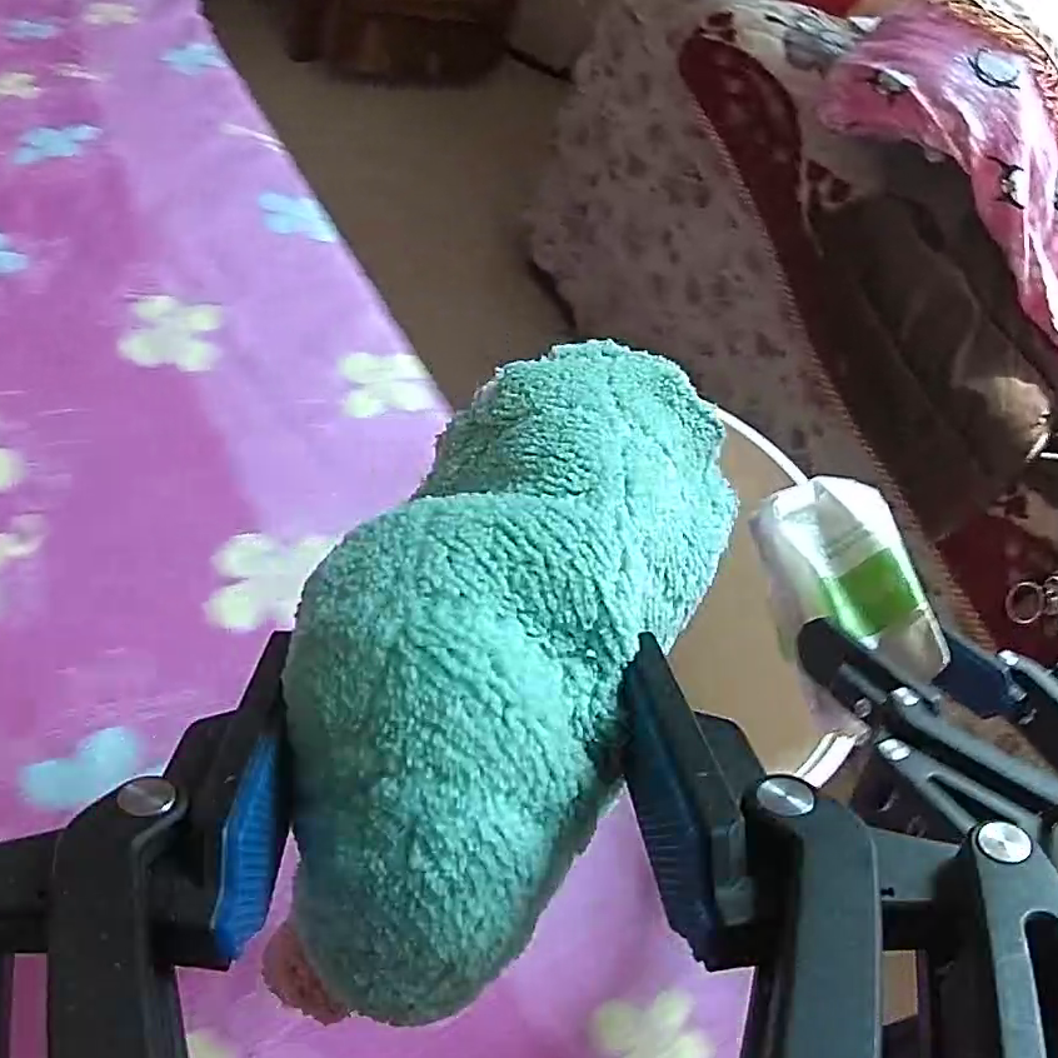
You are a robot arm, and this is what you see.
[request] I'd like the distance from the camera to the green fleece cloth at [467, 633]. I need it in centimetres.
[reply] 9.8 cm.
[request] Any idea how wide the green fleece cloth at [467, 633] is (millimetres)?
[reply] 49 mm.
